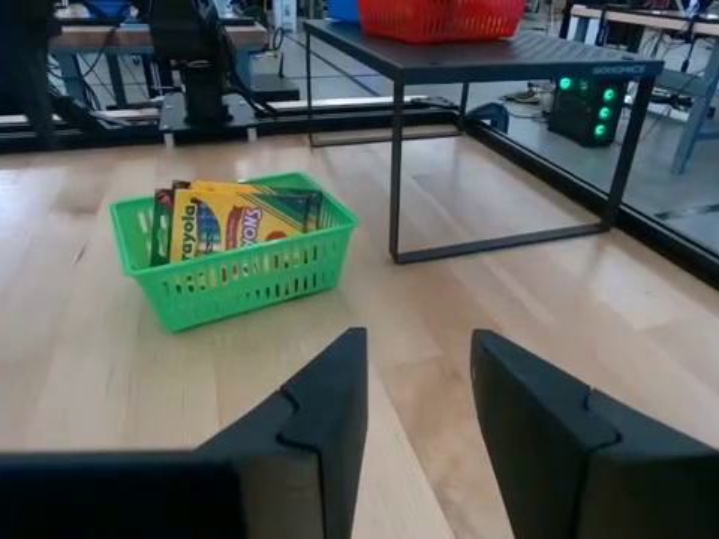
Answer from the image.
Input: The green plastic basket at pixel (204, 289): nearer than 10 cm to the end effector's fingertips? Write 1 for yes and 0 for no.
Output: 0
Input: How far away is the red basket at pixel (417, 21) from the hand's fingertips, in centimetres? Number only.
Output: 38.3
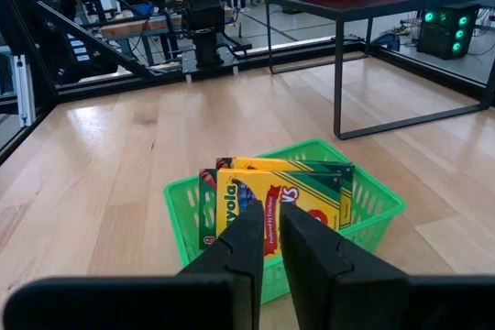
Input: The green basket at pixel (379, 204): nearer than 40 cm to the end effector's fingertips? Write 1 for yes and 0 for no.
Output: 1
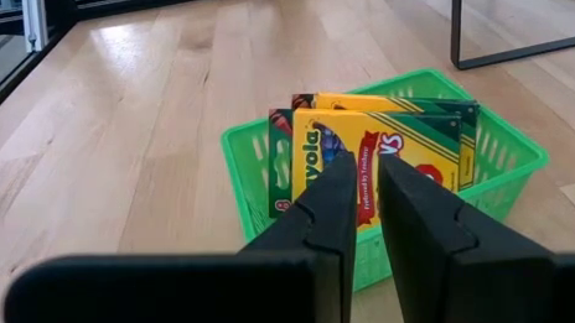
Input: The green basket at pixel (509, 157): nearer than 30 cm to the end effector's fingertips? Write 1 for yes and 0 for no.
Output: 1
